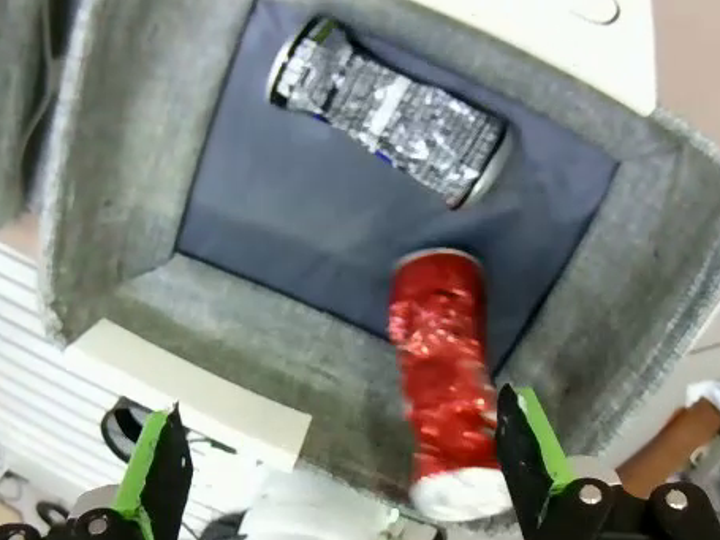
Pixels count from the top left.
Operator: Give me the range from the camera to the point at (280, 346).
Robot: 33.9 cm
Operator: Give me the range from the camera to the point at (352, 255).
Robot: 32.3 cm
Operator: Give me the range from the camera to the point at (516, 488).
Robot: 12.2 cm
